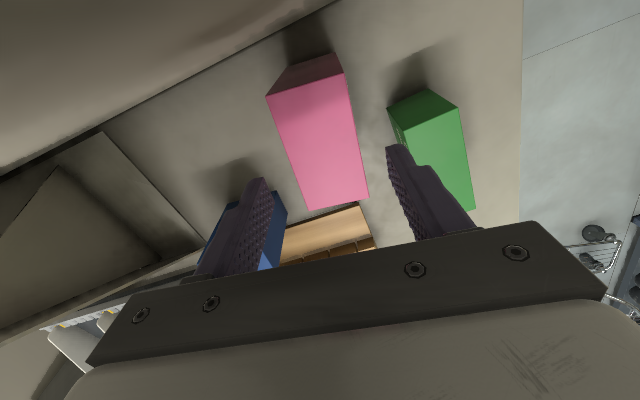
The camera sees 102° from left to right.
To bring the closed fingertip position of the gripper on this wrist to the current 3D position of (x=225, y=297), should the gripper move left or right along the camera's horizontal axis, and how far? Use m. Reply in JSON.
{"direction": "left", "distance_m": 0.028}

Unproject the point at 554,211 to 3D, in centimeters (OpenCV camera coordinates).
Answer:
(128.6, 6.3, 141.6)

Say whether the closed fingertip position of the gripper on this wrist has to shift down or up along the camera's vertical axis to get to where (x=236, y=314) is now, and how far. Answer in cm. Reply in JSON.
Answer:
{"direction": "down", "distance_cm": 4.1}

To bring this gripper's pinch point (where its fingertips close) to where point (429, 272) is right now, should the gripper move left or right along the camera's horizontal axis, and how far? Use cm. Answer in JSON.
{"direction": "right", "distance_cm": 2.0}

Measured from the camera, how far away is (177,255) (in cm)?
39.9

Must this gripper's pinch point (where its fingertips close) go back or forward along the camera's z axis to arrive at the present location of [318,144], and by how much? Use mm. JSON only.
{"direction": "forward", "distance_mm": 23}

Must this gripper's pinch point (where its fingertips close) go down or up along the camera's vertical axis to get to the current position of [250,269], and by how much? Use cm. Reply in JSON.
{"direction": "down", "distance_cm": 4.3}

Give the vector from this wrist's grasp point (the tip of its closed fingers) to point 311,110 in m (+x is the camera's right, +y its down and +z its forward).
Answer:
(-0.009, -0.042, 0.010)

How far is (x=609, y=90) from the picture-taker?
3.473 feet

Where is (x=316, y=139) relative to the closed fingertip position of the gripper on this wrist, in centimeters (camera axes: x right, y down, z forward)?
(-0.6, -2.7, 2.1)

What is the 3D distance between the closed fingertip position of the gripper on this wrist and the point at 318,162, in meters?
0.033

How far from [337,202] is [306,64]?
0.409 feet

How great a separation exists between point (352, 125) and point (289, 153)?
4.7cm

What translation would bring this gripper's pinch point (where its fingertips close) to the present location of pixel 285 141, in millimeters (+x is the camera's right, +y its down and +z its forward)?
(-27, -25, 22)

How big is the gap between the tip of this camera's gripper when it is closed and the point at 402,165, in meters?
0.047

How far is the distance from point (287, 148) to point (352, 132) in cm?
4.5

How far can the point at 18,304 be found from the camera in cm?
24.1

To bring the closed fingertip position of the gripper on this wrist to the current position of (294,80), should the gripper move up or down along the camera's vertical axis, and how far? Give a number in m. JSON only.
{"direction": "up", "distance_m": 0.066}

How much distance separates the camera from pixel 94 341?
1.695ft

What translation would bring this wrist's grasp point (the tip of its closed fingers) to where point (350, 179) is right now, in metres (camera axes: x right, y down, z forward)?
(0.019, -0.001, 0.038)
